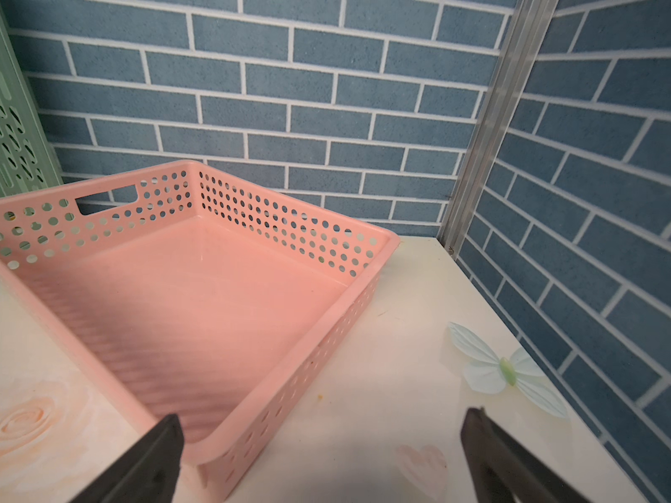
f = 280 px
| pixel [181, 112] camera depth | 39.7 centimetres |
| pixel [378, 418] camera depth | 22.8 centimetres |
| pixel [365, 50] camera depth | 39.5 centimetres |
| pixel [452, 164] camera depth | 49.8 centimetres |
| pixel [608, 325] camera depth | 30.2 centimetres |
